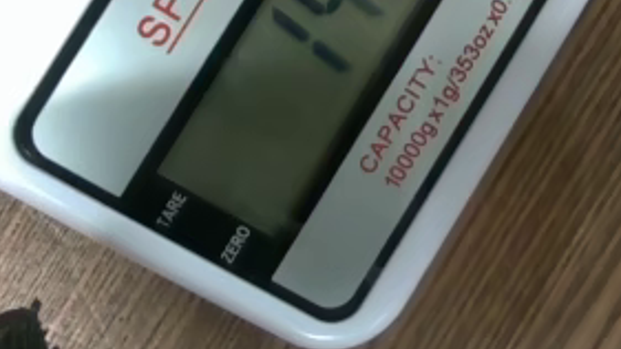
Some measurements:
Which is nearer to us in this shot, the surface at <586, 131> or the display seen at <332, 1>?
The nearer one is the display seen at <332, 1>.
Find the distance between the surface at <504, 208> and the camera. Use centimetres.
It's about 12.6 centimetres away.
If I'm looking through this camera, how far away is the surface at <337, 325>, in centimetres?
I'd estimate 11.1 centimetres.
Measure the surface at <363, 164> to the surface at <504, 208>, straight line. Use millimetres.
Roughly 33 millimetres in a straight line.
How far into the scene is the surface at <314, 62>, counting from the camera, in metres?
0.104 metres from the camera.
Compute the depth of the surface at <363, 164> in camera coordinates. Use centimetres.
10.7 centimetres, roughly.
